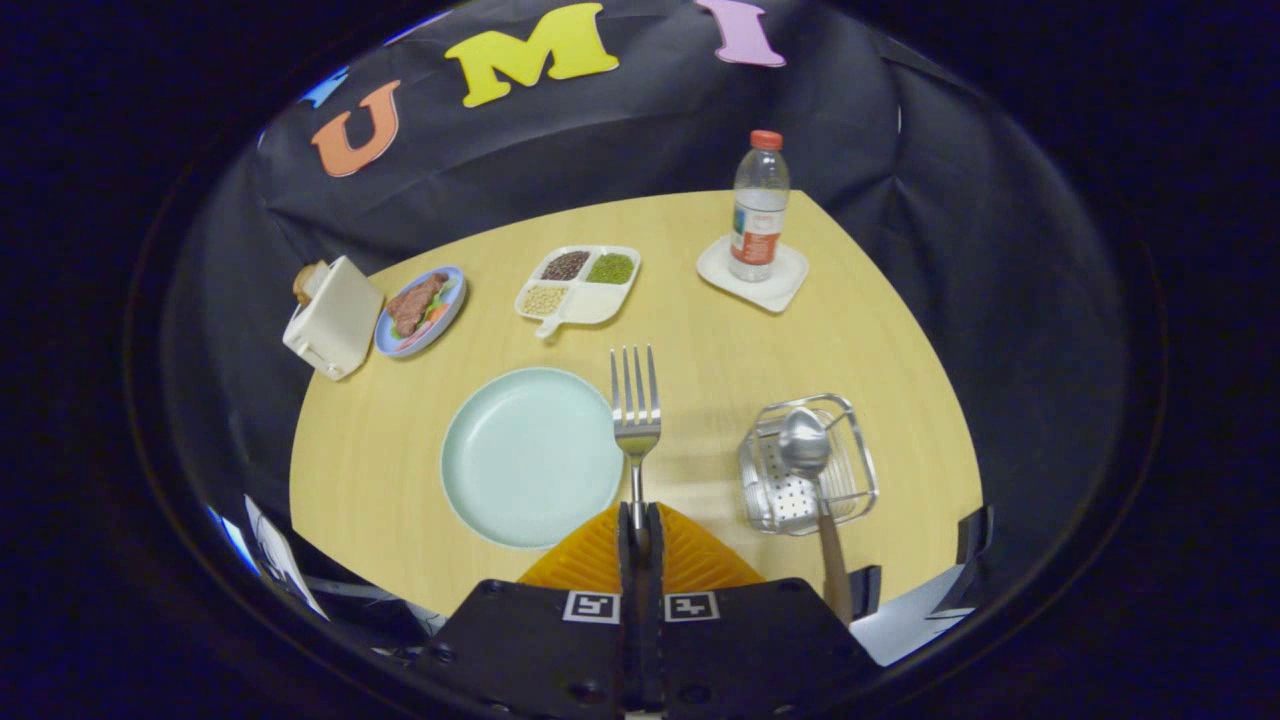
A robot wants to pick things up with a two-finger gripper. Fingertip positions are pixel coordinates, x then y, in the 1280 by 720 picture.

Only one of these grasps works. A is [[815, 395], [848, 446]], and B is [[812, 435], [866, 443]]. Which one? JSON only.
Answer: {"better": "B", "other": "finger_hits_object"}

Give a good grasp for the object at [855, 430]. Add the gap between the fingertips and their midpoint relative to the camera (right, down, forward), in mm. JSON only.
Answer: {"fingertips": [[810, 444], [858, 413]], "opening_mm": 55, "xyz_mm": [142, 52, 210]}

